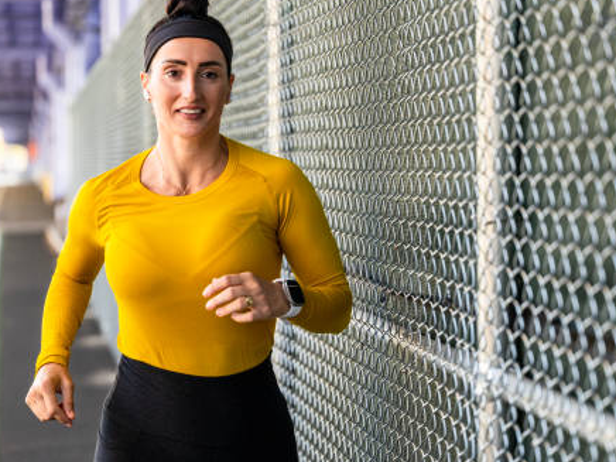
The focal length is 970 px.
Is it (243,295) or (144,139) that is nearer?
(243,295)

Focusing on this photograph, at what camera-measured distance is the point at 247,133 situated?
4139 millimetres

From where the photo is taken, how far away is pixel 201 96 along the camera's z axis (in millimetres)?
2362

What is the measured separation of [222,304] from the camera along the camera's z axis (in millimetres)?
2126

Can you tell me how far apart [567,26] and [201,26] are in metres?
0.93

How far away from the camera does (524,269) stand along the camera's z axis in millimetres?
2055

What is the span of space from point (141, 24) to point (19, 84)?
198 ft

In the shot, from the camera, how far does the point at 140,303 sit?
2.39 metres

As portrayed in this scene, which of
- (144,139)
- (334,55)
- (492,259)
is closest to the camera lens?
(492,259)

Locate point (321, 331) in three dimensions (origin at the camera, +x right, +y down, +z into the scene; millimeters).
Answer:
(33, 247, 2385)

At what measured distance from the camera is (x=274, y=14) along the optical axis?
11.6 feet

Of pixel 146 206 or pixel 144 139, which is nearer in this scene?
pixel 146 206

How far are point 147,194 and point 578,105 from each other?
1.12 m

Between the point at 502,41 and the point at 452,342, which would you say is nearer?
the point at 502,41

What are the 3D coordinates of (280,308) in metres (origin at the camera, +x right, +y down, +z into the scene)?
(-0.06, 0.17, 2.15)

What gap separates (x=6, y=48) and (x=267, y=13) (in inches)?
1751

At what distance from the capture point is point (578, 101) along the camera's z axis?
5.60 ft

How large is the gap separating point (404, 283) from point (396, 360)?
0.24 m

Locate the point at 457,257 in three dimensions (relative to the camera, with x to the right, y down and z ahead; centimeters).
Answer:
(34, 6, 223)

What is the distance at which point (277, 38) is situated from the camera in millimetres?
3555

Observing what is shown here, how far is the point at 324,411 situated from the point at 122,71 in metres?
5.38

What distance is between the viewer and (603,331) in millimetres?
1680

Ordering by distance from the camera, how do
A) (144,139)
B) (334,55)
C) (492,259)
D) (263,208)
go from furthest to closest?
(144,139) > (334,55) > (263,208) > (492,259)
